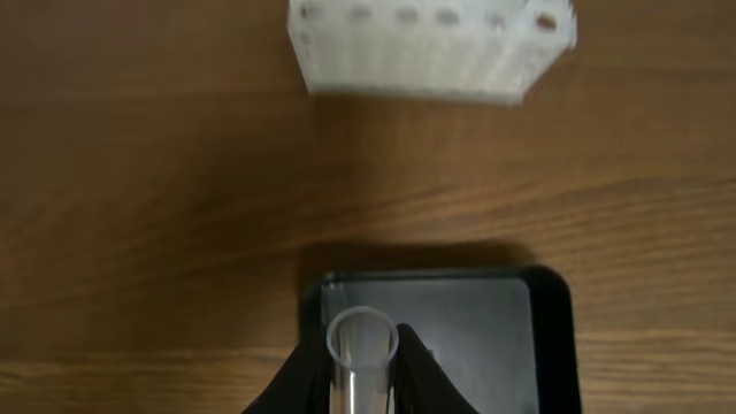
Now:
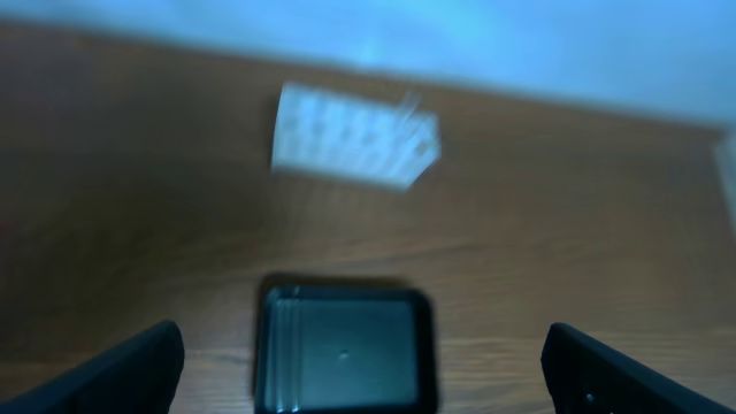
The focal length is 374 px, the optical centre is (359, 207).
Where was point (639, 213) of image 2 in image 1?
out of view
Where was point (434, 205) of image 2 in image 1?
[565, 121]
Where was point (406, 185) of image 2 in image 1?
[519, 94]
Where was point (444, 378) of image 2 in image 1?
[587, 392]
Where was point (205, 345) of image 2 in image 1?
[241, 344]
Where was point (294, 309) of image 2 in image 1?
[354, 295]
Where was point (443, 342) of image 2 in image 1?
[585, 336]
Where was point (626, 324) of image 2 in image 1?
out of view
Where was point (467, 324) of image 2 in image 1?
[626, 309]
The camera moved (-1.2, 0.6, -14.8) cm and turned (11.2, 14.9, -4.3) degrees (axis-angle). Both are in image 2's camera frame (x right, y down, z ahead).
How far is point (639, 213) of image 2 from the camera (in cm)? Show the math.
Same point in image 1: out of view, so can't triangulate
Depth ≈ 59.5 cm
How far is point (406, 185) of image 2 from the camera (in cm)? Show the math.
Same point in image 1: (519, 94)
Lens distortion: small
Without the rotation = (519, 94) rotated by (-11.2, -14.9, 4.3) degrees = (414, 183)
Shift in x = 414 − 406 = 8 px, too small to triangulate
Depth ≈ 49.4 cm
